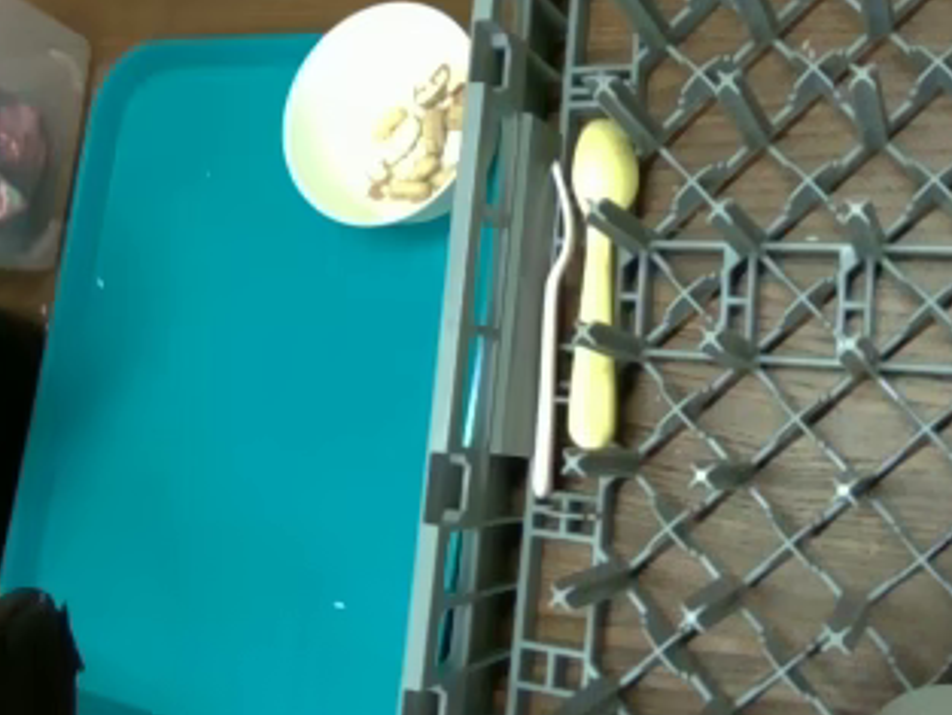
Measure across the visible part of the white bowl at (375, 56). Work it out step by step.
Real size: about 12.0 cm
Edge pixels: (359, 226), (386, 3)
Size in pixels = sqrt((386 - 359)^2 + (226 - 3)^2) = 225 px
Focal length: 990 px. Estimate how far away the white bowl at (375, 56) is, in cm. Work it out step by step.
Depth = focal length * real size / size in pixels = 990 * 12.0 / 225 = 52.8 cm
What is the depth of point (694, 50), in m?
0.490
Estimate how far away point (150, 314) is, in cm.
60.4
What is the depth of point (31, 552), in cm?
60.2
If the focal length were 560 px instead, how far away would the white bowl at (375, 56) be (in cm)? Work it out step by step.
Depth = focal length * real size / size in pixels = 560 * 12.0 / 225 = 29.9 cm
